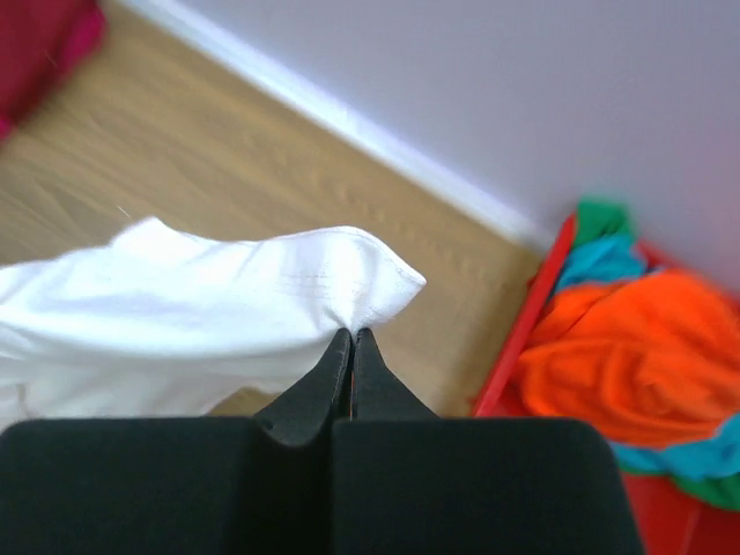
ok so pixel (413,402) and pixel (463,127), which one is further away from the camera in this shot
Reply in plain English. It would be pixel (463,127).
Quick one: depth of pixel (503,163)? Reply in plain English. It's 477 millimeters away.
How far back from the lens is pixel (220,331)? Reply in plain English. Approximately 156 millimeters.
So how far away from us is pixel (35,103) in this picture? Reply in plain English. It's roughly 478 millimeters from the lens.
